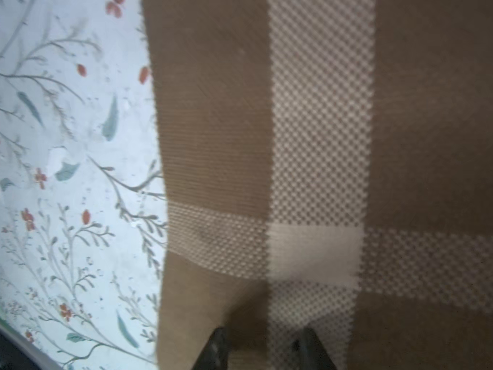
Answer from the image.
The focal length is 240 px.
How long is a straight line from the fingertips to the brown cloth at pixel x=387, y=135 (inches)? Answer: 3.3
